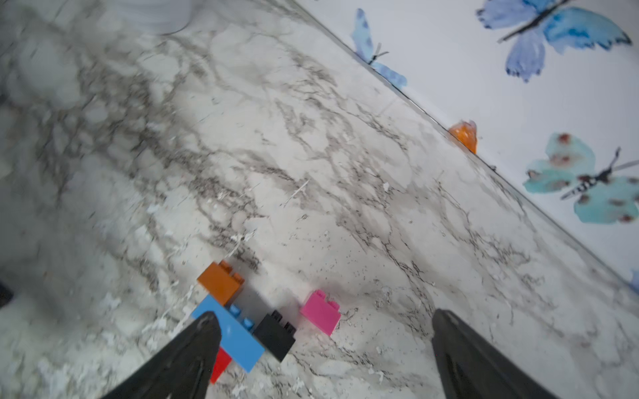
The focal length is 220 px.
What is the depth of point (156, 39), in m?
0.307
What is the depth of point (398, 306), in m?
0.244
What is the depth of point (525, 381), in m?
0.061
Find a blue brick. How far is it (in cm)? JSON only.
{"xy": [238, 344], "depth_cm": 17.5}
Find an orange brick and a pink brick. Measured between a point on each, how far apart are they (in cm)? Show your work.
Orange brick: pixel (223, 283), depth ≈ 18.9 cm
Pink brick: pixel (320, 311), depth ≈ 19.8 cm
Offset in the image plane ≈ 8.7 cm
Depth offset = 19.8 − 18.9 = 0.9 cm
Distance = √(offset in the image plane² + depth offset²) = √(8.7² + 0.9²) = 8.7 cm
